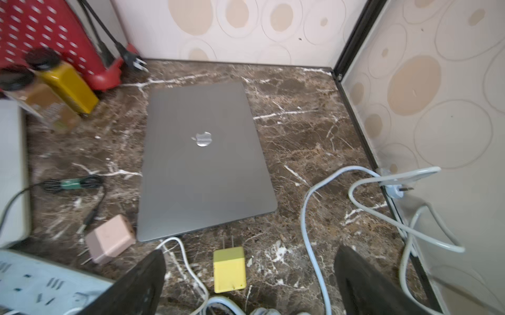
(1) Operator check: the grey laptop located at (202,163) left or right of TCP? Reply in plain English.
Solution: Pretty sure it's left.
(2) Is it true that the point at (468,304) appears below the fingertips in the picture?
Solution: Yes.
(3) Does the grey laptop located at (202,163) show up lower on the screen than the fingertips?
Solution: No.
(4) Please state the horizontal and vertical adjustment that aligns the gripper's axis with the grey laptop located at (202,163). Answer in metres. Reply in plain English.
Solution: Move the gripper 0.090 meters left and 0.064 meters down.
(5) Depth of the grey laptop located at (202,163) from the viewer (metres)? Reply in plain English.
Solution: The depth is 0.315 meters.
